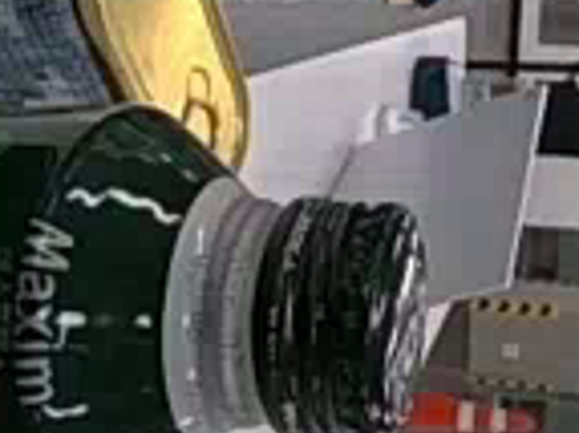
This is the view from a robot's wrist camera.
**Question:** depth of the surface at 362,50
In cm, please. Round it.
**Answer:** Roughly 106 centimetres

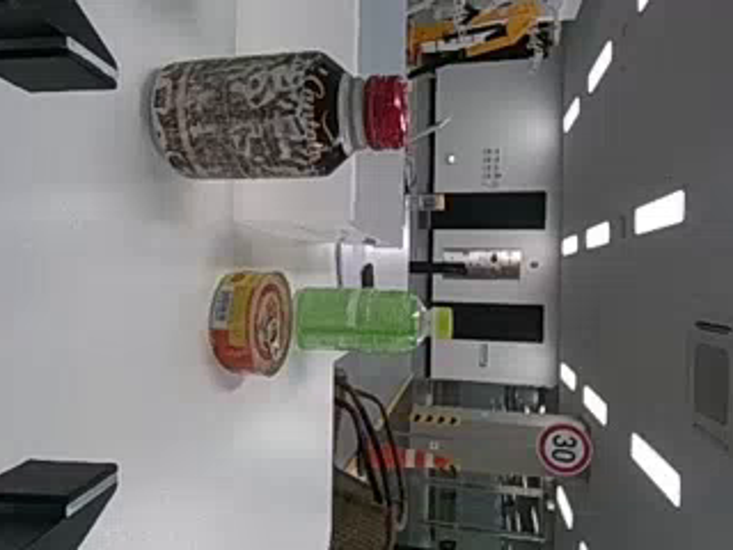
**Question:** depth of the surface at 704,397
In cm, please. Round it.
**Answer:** Roughly 299 centimetres

